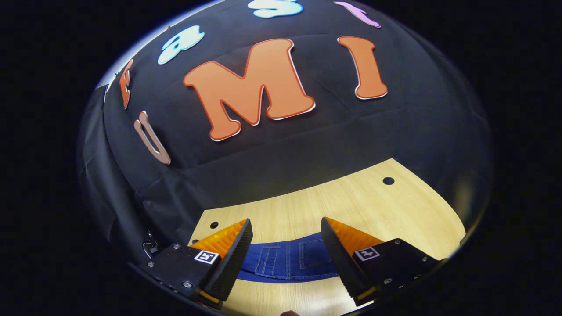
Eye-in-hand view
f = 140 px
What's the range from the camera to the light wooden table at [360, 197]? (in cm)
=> Approx. 47.9 centimeters
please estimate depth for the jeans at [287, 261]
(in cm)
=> Approx. 30.0 centimeters
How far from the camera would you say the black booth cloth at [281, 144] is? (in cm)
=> Approx. 46.9 centimeters
